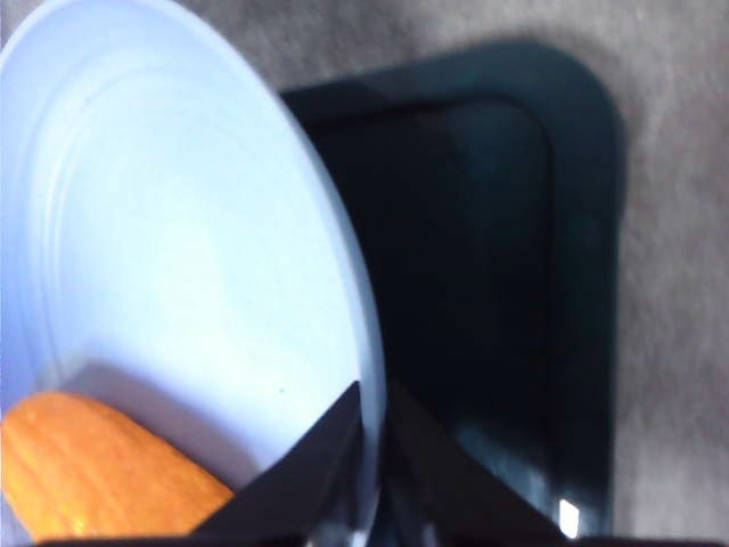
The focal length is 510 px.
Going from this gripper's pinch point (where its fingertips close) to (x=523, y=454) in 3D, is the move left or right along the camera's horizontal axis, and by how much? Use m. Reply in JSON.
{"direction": "right", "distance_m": 0.033}

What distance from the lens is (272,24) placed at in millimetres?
150

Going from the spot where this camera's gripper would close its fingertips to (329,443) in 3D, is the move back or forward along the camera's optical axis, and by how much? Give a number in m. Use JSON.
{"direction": "back", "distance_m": 0.034}

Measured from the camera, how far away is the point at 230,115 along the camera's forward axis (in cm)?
14.5

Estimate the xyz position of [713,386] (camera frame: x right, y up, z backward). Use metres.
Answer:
(0.065, -0.022, -0.098)

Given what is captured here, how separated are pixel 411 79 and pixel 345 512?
93 mm

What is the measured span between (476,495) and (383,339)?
6.4 centimetres

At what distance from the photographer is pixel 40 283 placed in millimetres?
212

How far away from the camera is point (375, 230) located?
5.25 inches

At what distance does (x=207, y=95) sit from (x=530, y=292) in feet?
0.343

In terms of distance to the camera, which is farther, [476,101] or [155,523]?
[155,523]

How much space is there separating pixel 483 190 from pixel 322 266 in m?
0.046

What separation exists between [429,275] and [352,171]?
3.5 centimetres

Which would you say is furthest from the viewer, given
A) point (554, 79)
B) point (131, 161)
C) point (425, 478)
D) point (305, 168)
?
point (131, 161)

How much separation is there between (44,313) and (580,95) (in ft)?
0.709

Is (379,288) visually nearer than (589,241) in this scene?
No

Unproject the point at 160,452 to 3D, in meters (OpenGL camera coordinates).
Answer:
(-0.068, -0.058, -0.165)

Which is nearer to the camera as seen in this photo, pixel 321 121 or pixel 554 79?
pixel 554 79

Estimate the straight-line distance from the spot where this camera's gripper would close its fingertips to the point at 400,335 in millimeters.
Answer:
17

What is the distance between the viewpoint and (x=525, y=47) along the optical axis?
10.5cm

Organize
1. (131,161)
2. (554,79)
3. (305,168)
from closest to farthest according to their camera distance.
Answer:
(554,79), (305,168), (131,161)

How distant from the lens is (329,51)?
0.139 metres

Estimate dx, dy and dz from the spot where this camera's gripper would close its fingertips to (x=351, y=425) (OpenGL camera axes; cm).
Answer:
(-0.5, 0.1, 2.7)

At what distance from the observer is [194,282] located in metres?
0.168

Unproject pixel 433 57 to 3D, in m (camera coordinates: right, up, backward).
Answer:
(0.014, 0.048, -0.117)

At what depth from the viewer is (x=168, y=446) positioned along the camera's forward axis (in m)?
0.171

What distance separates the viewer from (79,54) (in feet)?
0.525
